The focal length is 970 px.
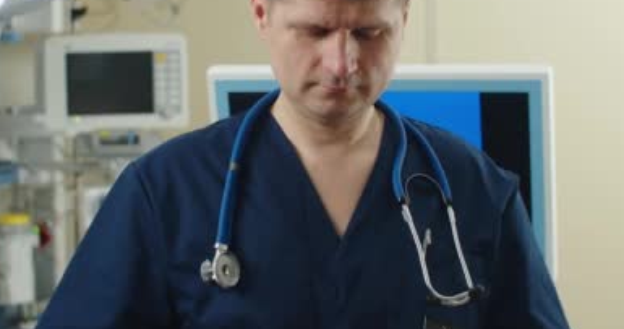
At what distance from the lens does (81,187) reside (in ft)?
9.10

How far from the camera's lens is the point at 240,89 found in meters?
1.56

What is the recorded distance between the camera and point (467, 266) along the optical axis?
113 centimetres

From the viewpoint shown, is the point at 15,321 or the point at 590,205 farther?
the point at 590,205

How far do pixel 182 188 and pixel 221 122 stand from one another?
121 millimetres

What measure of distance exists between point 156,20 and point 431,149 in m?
2.16

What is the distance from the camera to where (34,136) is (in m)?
2.46

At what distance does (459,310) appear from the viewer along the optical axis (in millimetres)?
1096

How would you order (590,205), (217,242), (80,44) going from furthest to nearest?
(590,205), (80,44), (217,242)

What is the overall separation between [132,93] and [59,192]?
33cm

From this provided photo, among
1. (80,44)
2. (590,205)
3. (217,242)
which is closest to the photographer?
(217,242)

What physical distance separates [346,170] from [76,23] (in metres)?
2.21

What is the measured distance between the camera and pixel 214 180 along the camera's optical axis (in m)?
1.14

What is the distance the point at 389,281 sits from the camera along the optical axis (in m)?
1.10

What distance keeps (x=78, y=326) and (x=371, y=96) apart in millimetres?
419

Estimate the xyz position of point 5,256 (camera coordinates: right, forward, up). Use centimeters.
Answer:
(-75, 234, -23)

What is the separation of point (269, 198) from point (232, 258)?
0.33 feet

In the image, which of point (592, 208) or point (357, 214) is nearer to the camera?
point (357, 214)

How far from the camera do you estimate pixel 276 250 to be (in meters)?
1.10

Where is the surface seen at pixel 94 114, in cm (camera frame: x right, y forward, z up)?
(-57, 251, 13)

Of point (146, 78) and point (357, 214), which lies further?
point (146, 78)

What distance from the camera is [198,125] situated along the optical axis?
3.17m

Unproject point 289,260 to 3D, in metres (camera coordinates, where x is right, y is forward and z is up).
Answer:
(-0.03, 1.10, -0.11)
